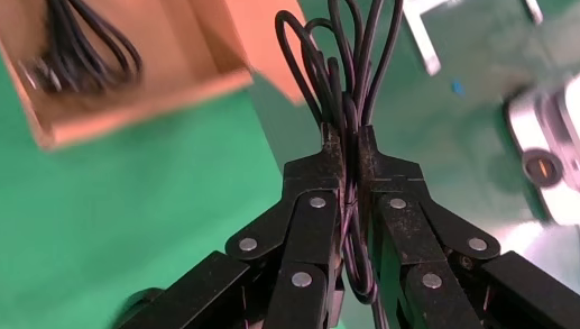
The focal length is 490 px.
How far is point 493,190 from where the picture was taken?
186.2 centimetres

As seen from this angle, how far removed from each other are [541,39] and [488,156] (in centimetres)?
82.2

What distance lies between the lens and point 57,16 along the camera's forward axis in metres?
0.396

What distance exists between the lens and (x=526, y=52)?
7.183 feet

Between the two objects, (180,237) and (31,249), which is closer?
(31,249)

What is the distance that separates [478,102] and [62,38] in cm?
179.4

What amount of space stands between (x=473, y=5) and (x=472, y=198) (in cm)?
84.6

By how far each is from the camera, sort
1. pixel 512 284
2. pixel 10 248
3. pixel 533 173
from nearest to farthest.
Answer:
pixel 512 284
pixel 10 248
pixel 533 173

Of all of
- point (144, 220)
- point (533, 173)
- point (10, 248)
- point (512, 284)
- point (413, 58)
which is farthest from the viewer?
point (533, 173)

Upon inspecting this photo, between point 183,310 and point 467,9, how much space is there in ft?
7.076

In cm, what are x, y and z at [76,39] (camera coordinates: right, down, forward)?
(-17.3, -10.2, 40.0)

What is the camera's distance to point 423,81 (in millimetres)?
1759

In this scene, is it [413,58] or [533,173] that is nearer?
[413,58]

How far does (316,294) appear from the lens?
0.286ft

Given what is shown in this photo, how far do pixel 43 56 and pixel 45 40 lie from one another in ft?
0.046

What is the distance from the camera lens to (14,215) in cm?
36.4

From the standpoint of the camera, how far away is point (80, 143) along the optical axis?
0.398 m

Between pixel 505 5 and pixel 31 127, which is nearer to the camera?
pixel 31 127

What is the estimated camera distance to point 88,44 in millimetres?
404

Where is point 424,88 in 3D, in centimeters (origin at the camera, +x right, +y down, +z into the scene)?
(49.4, -27.9, 175.2)

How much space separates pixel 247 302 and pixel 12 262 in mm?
322

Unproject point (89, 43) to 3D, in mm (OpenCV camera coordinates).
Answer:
(-165, -100, 405)

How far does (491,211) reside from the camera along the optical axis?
184.0cm
